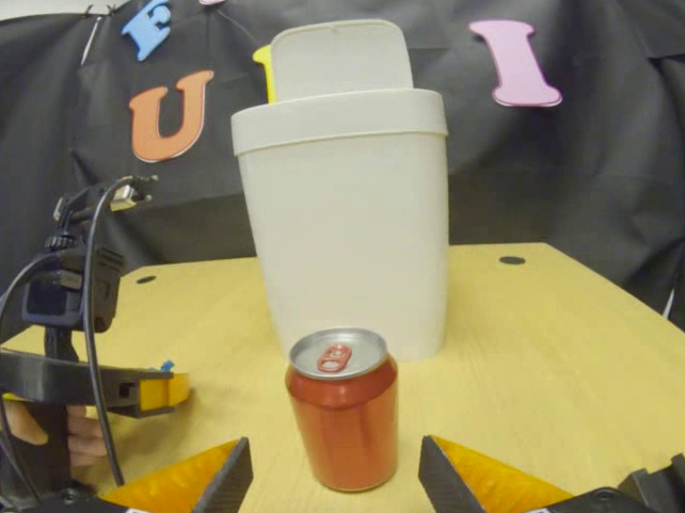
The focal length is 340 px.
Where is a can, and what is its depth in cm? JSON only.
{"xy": [344, 407], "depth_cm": 16.8}
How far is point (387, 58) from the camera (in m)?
0.357
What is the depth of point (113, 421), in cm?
27.5
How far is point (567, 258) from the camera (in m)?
0.595
